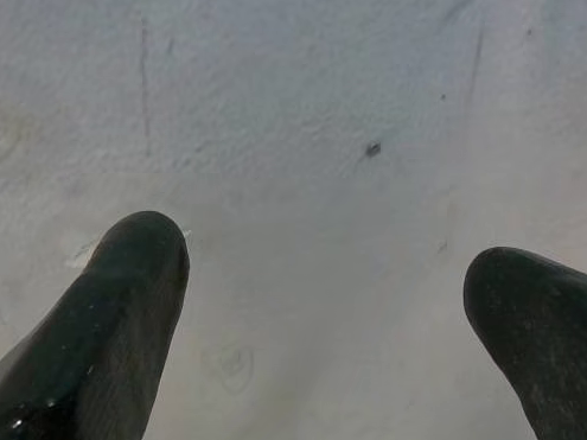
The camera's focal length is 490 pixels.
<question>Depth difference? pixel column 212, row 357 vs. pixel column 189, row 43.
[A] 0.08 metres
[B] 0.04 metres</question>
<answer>A</answer>
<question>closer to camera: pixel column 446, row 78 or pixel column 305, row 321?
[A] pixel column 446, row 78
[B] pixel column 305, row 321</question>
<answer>A</answer>
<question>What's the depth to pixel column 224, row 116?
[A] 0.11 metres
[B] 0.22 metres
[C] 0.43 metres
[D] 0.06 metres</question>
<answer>B</answer>
